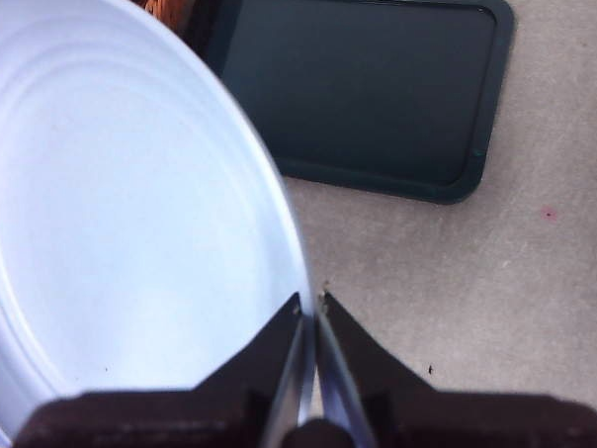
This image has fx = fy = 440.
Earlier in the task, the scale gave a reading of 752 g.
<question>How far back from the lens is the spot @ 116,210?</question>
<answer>7.0 inches</answer>
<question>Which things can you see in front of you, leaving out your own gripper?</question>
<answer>A plate, a dark tray and part of something brown.</answer>
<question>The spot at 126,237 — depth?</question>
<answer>7.1 inches</answer>
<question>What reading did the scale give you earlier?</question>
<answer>752 g</answer>
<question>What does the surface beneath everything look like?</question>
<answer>It is a flat, greyish-beige surface with a few small specks on it.</answer>
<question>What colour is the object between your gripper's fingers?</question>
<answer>It is white with a pale bluish tint.</answer>
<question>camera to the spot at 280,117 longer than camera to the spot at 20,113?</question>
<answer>Yes</answer>
